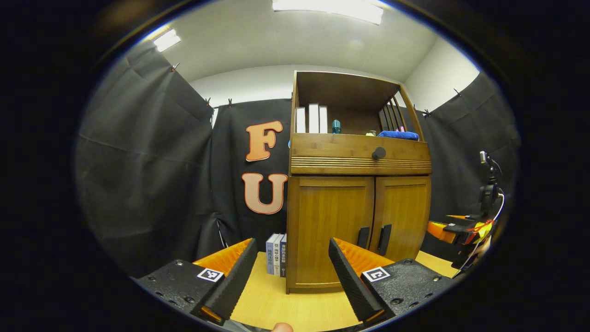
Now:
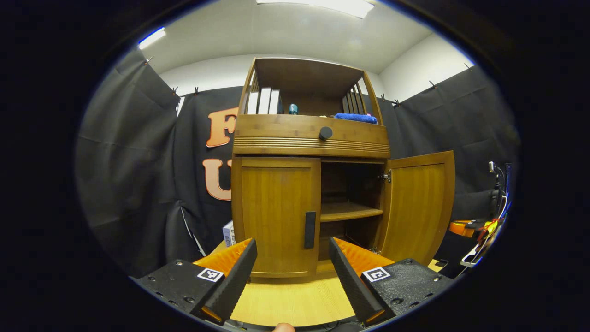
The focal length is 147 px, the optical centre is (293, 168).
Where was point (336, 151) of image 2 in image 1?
[388, 170]
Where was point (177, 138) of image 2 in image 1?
[214, 150]
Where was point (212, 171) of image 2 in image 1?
[252, 185]
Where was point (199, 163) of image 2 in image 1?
[238, 177]
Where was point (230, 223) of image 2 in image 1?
[275, 237]
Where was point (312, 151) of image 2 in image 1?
[367, 170]
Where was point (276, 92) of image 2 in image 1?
[324, 109]
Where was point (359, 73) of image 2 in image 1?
[396, 86]
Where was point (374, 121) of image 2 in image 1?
[416, 138]
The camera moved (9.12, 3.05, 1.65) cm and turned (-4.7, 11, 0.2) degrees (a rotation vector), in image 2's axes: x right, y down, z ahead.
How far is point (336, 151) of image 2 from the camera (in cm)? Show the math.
Same point in image 1: (388, 170)
Lens distortion: too large to triangulate
Estimated depth ≈ 46.5 cm
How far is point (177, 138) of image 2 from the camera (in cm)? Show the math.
Same point in image 1: (214, 150)
Lens distortion: too large to triangulate
Estimated depth ≈ 81.9 cm
